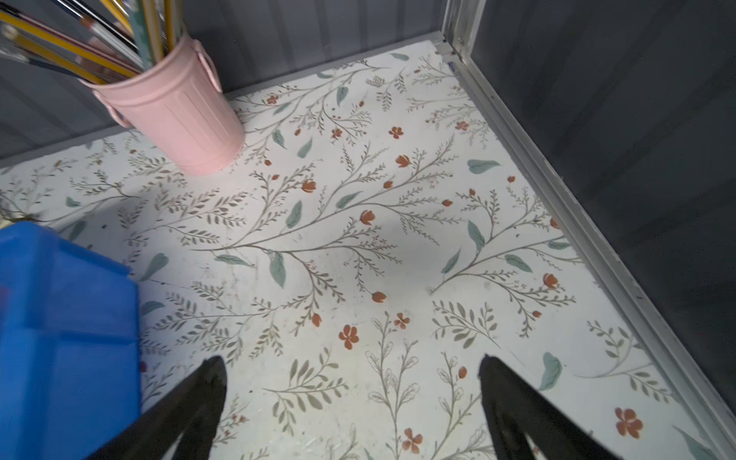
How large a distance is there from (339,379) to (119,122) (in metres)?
0.30

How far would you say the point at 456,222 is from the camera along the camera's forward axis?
0.25m

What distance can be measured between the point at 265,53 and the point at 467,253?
0.36 m

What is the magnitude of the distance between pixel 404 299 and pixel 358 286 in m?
0.04

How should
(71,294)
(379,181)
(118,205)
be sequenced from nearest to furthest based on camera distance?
(71,294) → (379,181) → (118,205)

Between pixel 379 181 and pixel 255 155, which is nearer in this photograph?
pixel 379 181

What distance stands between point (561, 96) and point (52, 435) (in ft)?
1.57

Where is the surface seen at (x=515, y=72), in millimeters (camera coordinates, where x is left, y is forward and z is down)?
(-206, 330, -182)

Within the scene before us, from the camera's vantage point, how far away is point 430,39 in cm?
39.2

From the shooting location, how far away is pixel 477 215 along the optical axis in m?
0.25

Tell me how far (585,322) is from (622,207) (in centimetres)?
12.6

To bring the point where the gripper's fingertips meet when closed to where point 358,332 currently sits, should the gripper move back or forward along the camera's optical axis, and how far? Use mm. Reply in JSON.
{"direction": "forward", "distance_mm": 122}

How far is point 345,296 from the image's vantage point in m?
0.23

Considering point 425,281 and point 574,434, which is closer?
point 574,434

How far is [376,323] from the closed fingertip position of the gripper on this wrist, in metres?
0.13

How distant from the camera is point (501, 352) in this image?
0.20 metres

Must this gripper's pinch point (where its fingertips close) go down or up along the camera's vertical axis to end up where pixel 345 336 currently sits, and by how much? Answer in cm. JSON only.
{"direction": "down", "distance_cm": 3.8}

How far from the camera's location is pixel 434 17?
1.267 ft

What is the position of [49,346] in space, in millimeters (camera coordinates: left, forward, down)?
(184, 155, 69)

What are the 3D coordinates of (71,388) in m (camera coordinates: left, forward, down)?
(0.176, 0.161, 0.097)

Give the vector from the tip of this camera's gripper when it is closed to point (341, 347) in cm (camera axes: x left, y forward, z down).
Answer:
(1.0, 11.9, 4.5)

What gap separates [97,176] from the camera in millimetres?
322

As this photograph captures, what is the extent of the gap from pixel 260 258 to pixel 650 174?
352 millimetres

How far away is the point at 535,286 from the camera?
8.49 inches

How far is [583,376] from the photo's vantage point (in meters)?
0.19

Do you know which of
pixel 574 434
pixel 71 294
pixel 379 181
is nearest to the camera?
pixel 574 434

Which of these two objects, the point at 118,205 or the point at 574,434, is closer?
the point at 574,434
